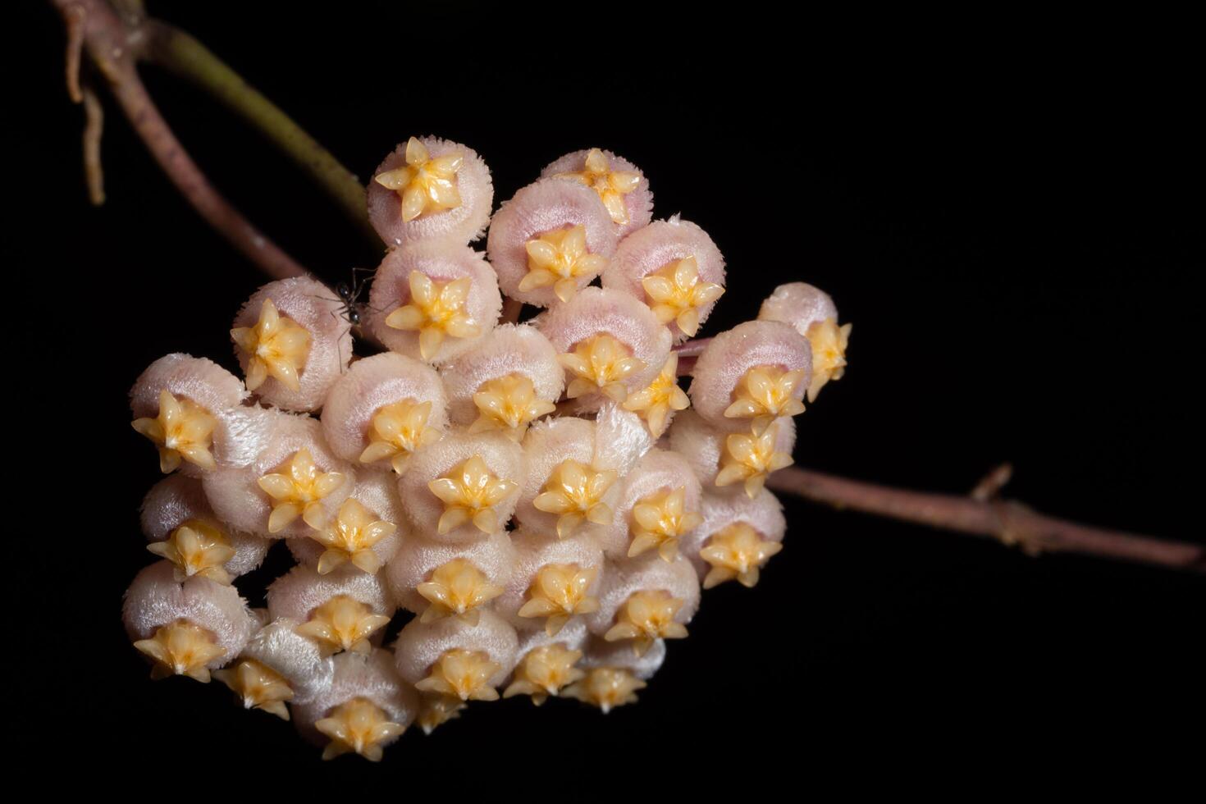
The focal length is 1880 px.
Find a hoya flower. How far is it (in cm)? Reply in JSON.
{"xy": [433, 300], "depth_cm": 10.8}
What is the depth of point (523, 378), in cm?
11.0
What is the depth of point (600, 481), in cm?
11.3
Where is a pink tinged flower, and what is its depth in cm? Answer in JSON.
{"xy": [550, 241], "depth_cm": 11.1}
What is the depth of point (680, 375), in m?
0.12
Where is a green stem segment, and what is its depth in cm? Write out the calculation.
Location: (257, 115)
Opposite edges: (148, 23), (377, 238)
Span in the image = sqrt((377 - 148)**2 + (238 - 23)**2) = 314 px
Real span ~ 2.3 cm
Distance from the camera = focal length * real span / span in the image = 1880 * 2.3 / 314 = 13.8 cm
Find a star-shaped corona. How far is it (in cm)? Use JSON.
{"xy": [343, 626], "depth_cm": 11.6}
